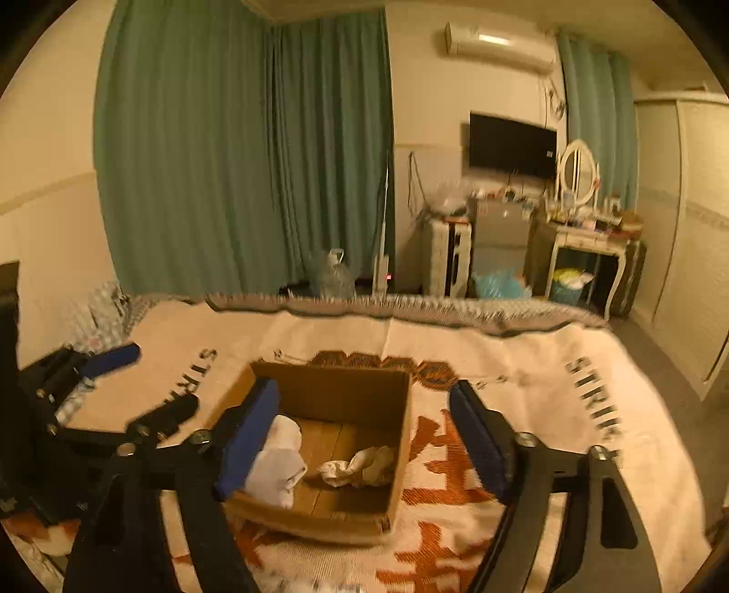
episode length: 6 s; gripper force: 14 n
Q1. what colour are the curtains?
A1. teal green

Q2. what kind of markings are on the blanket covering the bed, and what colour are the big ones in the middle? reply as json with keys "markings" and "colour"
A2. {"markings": "large characters and lettering", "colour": "rusty orange"}

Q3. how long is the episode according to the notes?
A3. 6 s

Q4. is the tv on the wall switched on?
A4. no, its screen is dark.

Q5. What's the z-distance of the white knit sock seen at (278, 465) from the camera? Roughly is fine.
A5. 27 centimeters

